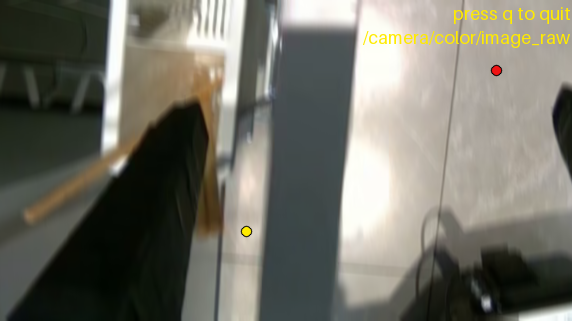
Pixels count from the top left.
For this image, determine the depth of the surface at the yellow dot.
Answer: 36.2 inches
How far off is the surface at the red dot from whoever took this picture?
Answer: 32.7 inches
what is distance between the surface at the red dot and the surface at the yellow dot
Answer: 20.0 inches
